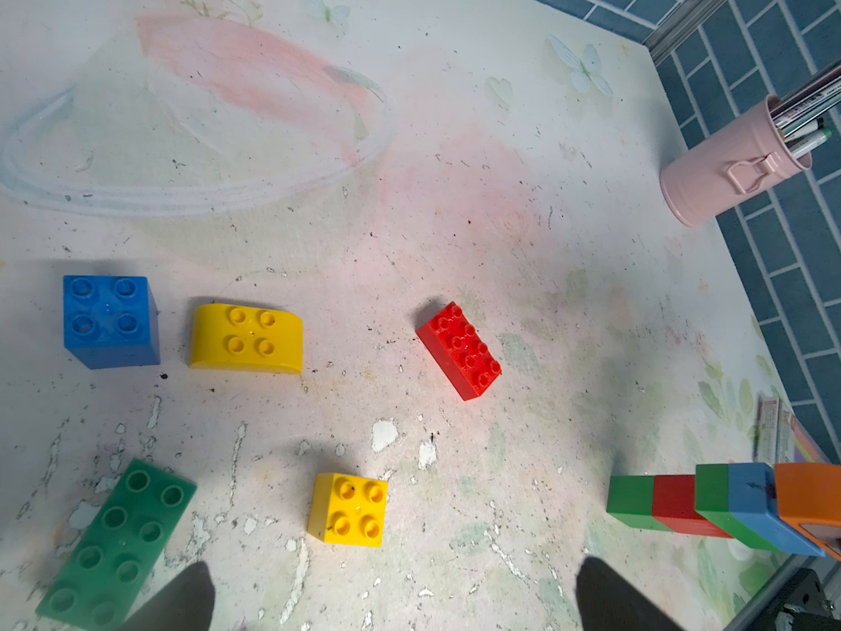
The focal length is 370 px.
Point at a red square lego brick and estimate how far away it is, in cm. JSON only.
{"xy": [676, 488], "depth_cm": 27.9}
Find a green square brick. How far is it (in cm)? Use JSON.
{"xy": [713, 474], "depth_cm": 25.6}
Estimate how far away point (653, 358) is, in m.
0.41
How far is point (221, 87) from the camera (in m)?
0.27
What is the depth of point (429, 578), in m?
0.24
